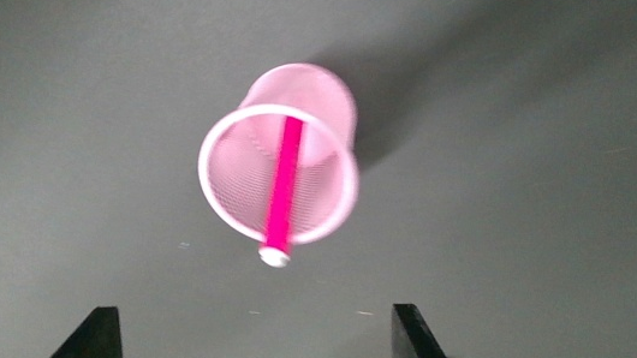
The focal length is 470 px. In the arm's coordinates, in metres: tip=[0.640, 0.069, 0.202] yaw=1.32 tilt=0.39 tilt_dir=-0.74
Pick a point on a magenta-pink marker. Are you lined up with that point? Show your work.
Magenta-pink marker: at (284, 188)
Spot straight below the gripper: (324, 129)
Error right in the image ≈ -0.014 m
Error up in the image ≈ -0.006 m
Image right, in the arm's axes = (cos(yaw), sin(yaw)) = (cos(1.32), sin(1.32)) = (0.248, 0.969)
Image up, in the arm's axes = (-sin(yaw), cos(yaw)) = (-0.969, 0.248)
Move = error right · image right + error up · image up = -0.014 · (0.248, 0.969) + (-0.006) · (-0.969, 0.248) = (0.002, -0.015) m
Target = tip + move = (0.640, 0.069) + (0.002, -0.015) = (0.642, 0.054) m
Distance to move = √(0.002² + (-0.015)²) = 0.015 m
Lined up (within 0.02 m)? 0.015 < 0.02, so yes
